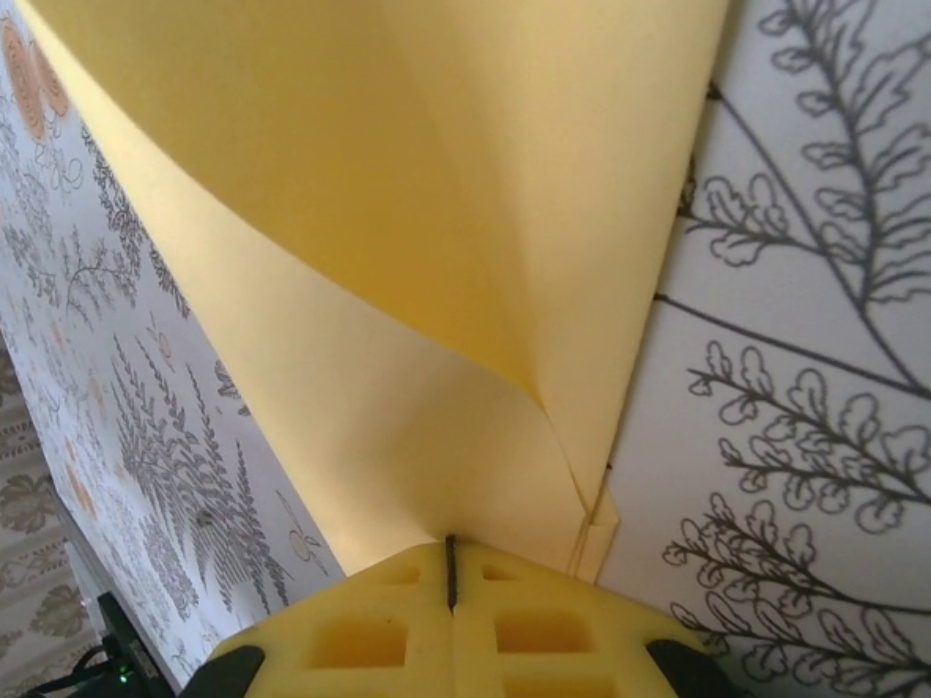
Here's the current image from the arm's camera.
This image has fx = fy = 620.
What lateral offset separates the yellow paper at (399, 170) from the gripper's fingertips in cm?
left 0.7
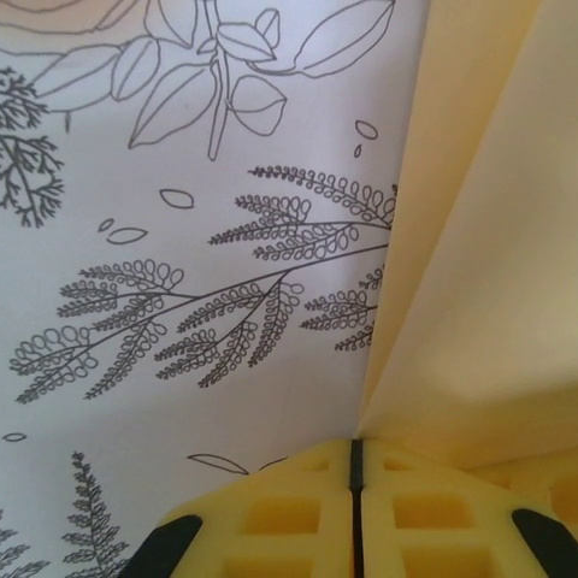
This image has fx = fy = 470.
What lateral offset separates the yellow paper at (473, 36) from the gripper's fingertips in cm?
right 2.0
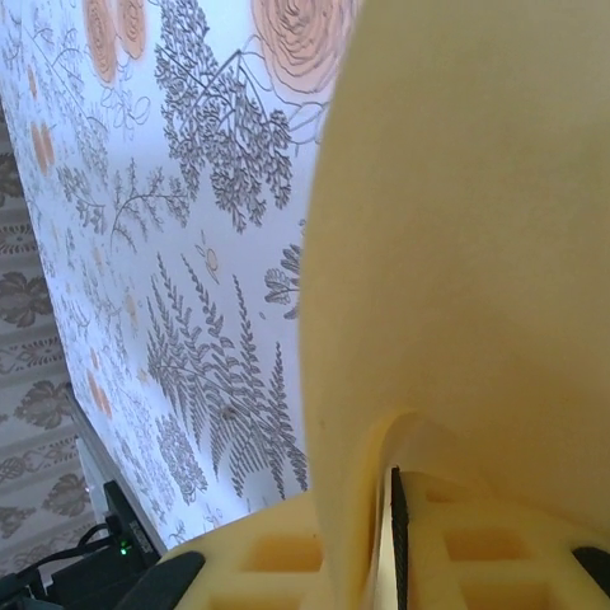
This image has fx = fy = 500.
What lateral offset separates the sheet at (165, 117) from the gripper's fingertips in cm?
left 7.3
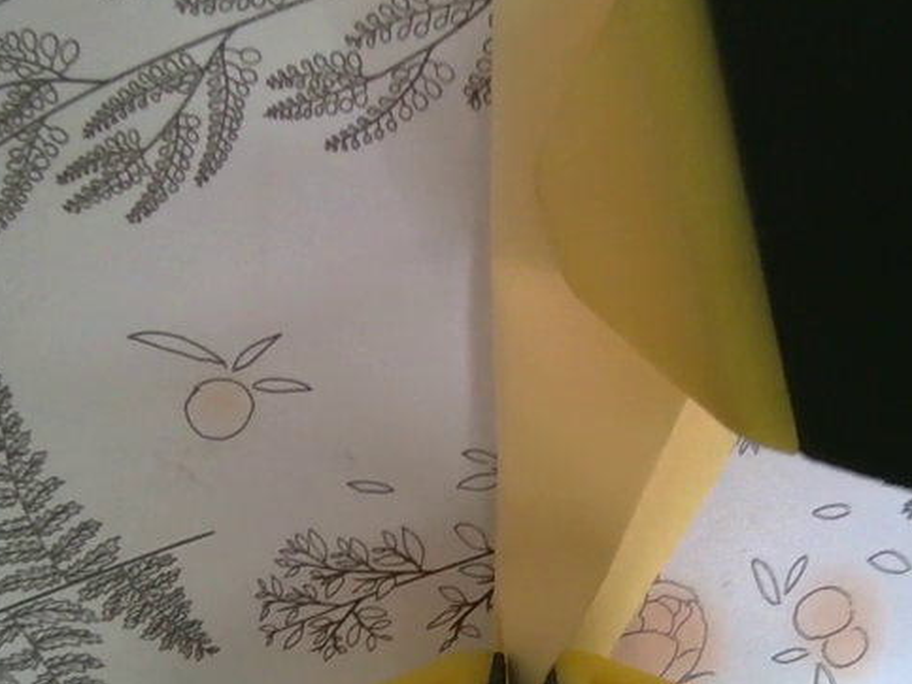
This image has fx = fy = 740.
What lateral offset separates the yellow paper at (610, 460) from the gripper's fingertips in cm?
right 1.0
